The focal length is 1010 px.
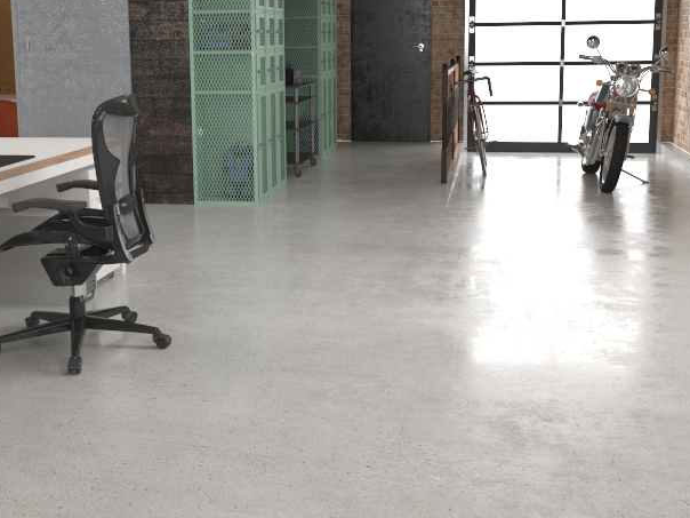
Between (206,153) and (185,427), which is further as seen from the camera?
(206,153)

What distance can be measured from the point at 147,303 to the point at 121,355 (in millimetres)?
835

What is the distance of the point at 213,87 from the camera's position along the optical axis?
26.8ft

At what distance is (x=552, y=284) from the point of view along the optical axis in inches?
214

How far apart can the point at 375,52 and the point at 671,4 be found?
11.5ft

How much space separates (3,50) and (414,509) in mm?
11888

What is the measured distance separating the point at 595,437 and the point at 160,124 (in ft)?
17.5

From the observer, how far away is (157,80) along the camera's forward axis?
7.85 metres

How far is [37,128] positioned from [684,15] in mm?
7424

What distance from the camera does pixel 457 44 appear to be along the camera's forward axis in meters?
12.4

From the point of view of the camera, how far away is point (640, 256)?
6101mm

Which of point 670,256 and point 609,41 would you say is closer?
point 670,256

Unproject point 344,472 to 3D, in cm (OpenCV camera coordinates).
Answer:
(0, 65, 312)

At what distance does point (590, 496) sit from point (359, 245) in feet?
11.8

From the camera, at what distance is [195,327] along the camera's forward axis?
182 inches

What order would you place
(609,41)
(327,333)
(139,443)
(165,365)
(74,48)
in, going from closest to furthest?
(139,443) < (165,365) < (327,333) < (74,48) < (609,41)

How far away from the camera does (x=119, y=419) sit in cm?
353

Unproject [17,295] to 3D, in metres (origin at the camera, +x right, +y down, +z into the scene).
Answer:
(-1.65, 0.19, 5.03)

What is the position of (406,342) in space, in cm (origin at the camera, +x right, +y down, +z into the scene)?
(26, 36, 442)

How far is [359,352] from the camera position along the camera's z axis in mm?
4275

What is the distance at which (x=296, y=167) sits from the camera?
9.51 m

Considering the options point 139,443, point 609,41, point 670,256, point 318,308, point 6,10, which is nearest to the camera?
point 139,443

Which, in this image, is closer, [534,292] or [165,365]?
[165,365]
